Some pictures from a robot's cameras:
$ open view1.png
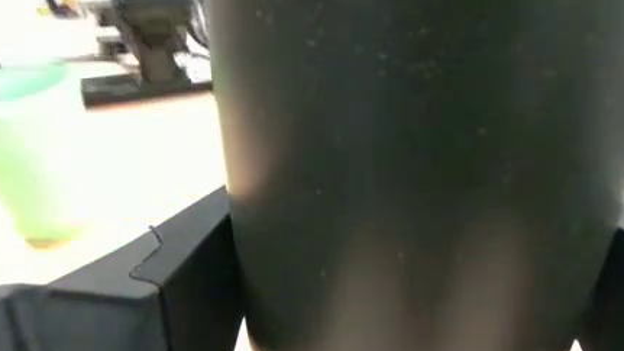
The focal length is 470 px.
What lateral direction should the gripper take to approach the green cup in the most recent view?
Left.
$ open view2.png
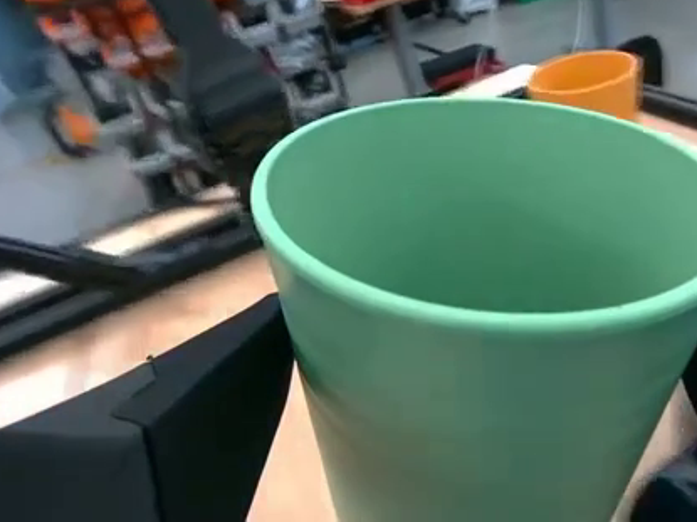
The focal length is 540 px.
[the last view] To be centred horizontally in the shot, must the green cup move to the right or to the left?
Left.
